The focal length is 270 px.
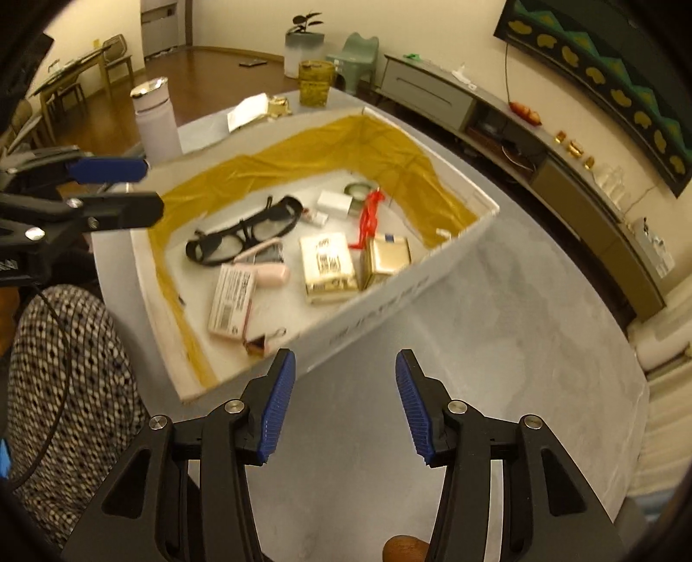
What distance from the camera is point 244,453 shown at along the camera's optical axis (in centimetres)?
6.1

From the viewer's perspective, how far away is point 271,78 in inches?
69.48

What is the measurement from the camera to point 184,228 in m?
0.278

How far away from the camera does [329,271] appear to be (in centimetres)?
27.3

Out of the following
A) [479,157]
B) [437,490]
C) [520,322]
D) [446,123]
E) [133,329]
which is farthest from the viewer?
[479,157]

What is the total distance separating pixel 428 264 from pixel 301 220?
0.196m

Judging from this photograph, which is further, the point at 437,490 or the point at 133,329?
the point at 133,329

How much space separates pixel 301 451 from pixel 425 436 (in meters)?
0.185

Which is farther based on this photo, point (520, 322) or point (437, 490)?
point (520, 322)

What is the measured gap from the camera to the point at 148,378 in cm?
21.0

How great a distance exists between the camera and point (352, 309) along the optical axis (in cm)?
15.4

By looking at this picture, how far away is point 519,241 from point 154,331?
520mm

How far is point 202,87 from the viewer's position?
1.632m

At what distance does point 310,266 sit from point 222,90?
2.286 metres

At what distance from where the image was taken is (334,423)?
22.5 centimetres

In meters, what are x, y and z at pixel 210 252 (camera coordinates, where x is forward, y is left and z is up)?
(0.267, 0.146, 0.037)

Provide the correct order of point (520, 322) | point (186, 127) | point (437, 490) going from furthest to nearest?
point (186, 127) → point (520, 322) → point (437, 490)

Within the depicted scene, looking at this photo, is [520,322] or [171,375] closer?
[171,375]

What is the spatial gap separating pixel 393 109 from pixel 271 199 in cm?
179.6

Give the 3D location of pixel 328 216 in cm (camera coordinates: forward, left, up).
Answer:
(34.5, 1.8, 9.2)

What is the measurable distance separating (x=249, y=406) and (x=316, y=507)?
0.192 m

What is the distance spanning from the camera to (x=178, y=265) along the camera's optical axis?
27.6 cm

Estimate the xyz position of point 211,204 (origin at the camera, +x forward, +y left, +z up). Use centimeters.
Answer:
(28.3, 15.8, 9.9)
